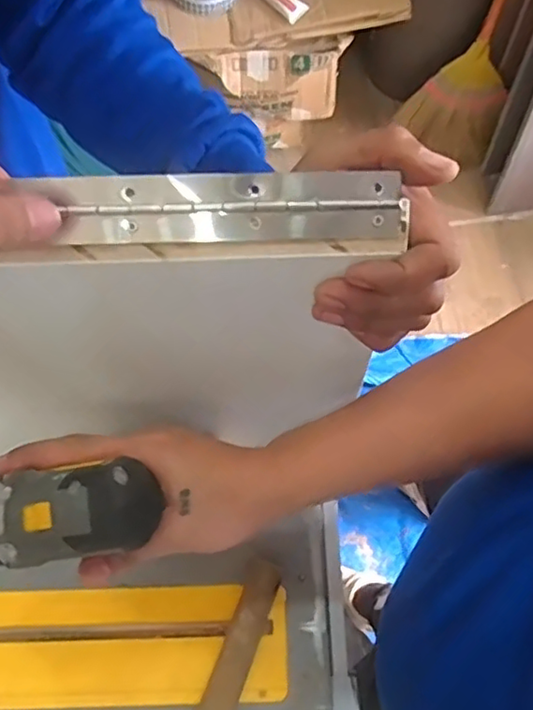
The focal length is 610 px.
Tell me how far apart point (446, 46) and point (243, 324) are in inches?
61.25

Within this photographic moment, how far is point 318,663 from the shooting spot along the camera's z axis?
0.523 metres

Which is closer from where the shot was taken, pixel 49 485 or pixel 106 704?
pixel 49 485

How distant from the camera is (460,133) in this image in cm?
164.8

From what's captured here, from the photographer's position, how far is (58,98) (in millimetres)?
423

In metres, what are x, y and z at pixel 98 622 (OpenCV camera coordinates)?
(-0.149, 0.238, 0.536)

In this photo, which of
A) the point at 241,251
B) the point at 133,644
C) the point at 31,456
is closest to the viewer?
the point at 241,251

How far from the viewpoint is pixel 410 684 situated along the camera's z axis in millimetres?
348

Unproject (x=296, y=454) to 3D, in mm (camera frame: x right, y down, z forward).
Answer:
(19, 65, 396)

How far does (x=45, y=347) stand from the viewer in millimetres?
378

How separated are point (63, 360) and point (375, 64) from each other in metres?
1.595

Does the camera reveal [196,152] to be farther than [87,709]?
No

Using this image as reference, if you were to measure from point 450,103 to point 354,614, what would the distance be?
1263 mm

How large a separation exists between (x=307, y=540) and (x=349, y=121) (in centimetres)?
137.3

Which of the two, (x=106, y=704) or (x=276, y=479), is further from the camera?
(x=106, y=704)

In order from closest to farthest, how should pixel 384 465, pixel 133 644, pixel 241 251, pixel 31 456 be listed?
pixel 241 251 < pixel 31 456 < pixel 384 465 < pixel 133 644

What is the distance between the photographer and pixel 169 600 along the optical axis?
53.1cm

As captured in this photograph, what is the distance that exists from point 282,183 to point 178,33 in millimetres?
1288

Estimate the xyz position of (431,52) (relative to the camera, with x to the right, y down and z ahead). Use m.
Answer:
(0.434, -0.797, 1.642)

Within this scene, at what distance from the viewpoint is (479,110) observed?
1608 mm

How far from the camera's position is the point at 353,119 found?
1661 millimetres

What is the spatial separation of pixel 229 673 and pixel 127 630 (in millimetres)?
95

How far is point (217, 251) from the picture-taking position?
0.997ft
